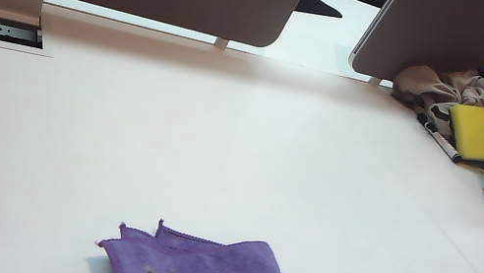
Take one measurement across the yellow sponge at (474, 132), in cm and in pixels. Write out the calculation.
Physical size ≈ 10.3 cm
Opposite edges: (470, 106), (478, 159)
Apparent size = √((478 - 470)² + (159 - 106)²) = 54 px
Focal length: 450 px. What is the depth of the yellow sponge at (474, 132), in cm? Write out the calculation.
Depth = focal length · physical size / apparent size = 450 · 10.3 / 54 = 85.8 cm
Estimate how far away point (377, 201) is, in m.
0.607
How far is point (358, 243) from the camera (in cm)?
51.4
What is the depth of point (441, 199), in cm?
68.7
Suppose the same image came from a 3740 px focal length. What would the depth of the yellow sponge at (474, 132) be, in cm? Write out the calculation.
Depth = focal length · physical size / apparent size = 3740 · 10.3 / 54 = 713.4 cm
